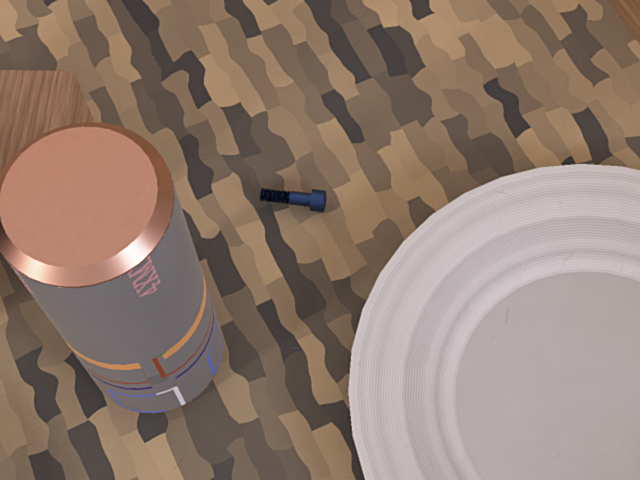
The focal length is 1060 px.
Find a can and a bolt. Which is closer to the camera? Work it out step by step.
Can: at (112, 262), depth ≈ 29.1 cm
Bolt: at (296, 198), depth ≈ 44.0 cm
Comparison: 29.1 < 44.0
Closer: can
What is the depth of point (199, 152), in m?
0.459
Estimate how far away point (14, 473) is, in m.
0.401
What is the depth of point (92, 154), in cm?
30.5
